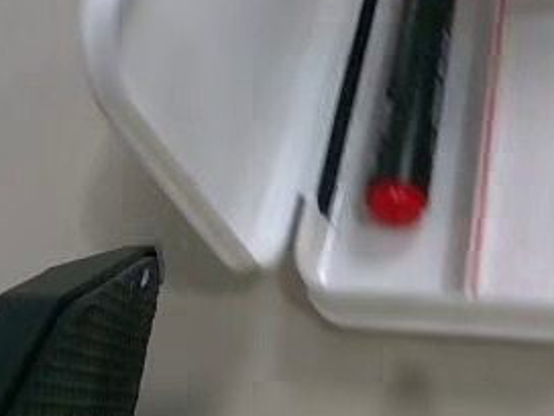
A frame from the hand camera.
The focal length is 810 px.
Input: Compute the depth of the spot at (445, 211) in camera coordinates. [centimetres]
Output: The camera is 21.0 cm from the spot at (445, 211).
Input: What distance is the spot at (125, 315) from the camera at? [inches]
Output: The camera is 3.7 in from the spot at (125, 315).
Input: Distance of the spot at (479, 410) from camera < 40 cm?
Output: yes
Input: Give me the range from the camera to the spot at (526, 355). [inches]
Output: I'd say 7.4 in.
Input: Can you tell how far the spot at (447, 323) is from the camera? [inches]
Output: It's roughly 7.4 in from the lens.
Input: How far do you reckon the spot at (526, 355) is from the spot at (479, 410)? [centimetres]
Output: Just about 1.8 cm.
